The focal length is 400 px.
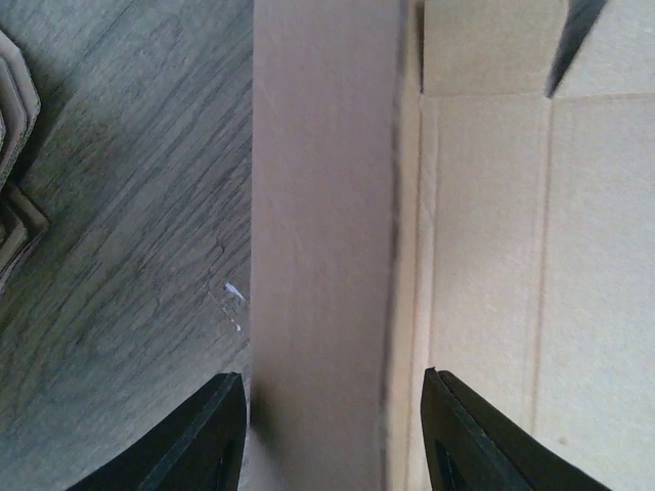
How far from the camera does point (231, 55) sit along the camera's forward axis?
0.18 meters

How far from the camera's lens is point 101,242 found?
0.20 meters

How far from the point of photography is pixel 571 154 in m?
0.16

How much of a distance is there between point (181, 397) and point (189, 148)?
0.12 meters

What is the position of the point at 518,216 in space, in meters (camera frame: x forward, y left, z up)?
(0.165, -0.077, 0.014)

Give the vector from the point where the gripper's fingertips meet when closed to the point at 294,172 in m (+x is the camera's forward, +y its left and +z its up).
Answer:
(0.001, 0.010, 0.053)

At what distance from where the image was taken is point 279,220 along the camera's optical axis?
0.318ft

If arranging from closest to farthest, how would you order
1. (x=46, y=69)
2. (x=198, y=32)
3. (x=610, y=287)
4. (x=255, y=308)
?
(x=255, y=308), (x=610, y=287), (x=198, y=32), (x=46, y=69)

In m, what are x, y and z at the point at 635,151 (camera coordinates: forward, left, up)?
(0.150, -0.115, 0.037)

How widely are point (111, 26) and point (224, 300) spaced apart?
14.8cm

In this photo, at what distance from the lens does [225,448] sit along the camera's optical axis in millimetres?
80

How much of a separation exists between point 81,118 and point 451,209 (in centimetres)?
19.0

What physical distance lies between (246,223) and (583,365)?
154 millimetres

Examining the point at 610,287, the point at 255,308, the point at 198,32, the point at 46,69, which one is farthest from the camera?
the point at 46,69

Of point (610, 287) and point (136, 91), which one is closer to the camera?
point (610, 287)

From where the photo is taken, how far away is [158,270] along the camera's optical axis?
0.20m

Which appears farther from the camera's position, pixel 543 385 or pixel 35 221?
pixel 35 221

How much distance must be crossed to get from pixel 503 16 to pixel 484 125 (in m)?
0.04

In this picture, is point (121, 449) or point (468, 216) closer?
point (468, 216)

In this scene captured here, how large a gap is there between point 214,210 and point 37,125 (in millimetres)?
113

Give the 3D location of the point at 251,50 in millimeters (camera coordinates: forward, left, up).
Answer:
(181, 37, 90)

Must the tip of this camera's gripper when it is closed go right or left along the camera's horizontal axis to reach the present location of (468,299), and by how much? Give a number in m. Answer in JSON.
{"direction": "right", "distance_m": 0.057}

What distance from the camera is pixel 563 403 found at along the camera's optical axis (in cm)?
15.8

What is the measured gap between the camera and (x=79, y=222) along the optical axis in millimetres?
208

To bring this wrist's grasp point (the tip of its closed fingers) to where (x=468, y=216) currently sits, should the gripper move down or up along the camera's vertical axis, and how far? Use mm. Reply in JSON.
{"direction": "up", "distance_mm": 48}

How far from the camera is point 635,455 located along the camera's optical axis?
15.2cm

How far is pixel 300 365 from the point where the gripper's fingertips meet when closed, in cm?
1.1
